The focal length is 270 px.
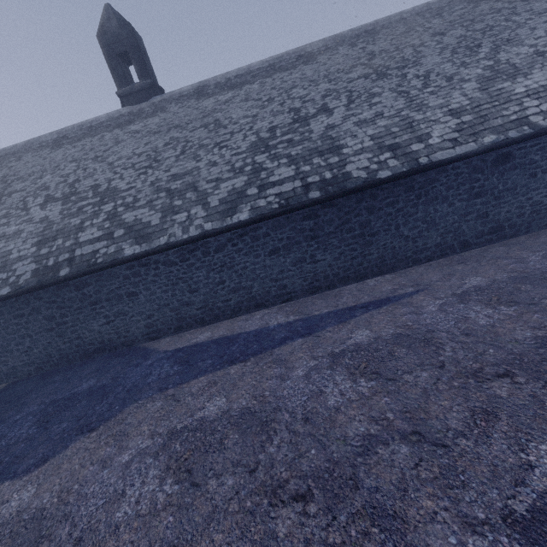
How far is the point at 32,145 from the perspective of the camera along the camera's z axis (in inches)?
515

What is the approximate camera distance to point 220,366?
6465 mm

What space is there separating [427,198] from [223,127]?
7.87 metres

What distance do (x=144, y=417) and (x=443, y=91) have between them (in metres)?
12.5

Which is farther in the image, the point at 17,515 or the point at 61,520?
the point at 17,515

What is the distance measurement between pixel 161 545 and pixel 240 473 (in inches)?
43.8

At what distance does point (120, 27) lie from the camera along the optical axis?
12.1 m

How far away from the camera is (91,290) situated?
339 inches

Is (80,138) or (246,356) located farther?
(80,138)

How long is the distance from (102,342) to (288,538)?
8.58 meters

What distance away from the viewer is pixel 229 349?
23.2ft

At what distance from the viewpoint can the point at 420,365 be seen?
4.64m

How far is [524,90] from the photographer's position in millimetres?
8273

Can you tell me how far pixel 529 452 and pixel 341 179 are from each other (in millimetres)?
6892

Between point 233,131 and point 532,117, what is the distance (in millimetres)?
9280

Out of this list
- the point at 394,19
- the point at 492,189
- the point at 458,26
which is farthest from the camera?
the point at 394,19

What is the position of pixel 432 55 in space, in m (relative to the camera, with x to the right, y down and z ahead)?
(5.85, -8.06, 10.09)

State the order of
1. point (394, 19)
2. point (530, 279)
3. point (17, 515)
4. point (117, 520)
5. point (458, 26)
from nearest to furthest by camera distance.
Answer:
point (117, 520), point (17, 515), point (530, 279), point (458, 26), point (394, 19)

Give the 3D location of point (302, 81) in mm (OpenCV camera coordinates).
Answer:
(1208, -7860, 11203)

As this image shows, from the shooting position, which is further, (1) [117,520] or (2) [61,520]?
(2) [61,520]

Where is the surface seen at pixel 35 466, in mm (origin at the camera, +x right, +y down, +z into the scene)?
(-4430, 3587, 5090)

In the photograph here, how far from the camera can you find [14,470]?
203 inches

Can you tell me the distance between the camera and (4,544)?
379cm
